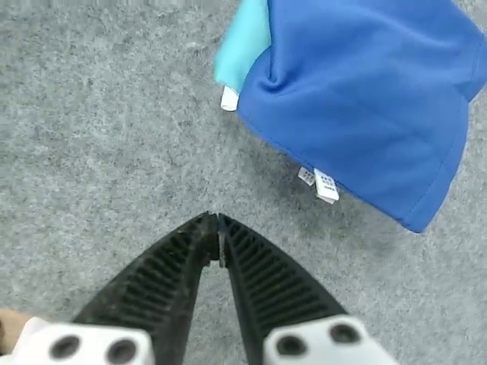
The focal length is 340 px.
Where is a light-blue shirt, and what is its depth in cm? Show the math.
Pixel: (248, 42)
Edges: (221, 43), (256, 60)
Size in pixels = sqrt((256 - 221)^2 + (60 - 43)^2) = 39 px
Real size: about 2.4 cm
Distance from the camera = focal length * real size / size in pixels = 340 * 2.4 / 39 = 20.9 cm
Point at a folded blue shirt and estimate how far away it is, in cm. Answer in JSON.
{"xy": [364, 91], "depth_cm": 20.1}
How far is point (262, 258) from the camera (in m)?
0.108
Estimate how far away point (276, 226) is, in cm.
26.6
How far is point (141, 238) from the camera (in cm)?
23.2
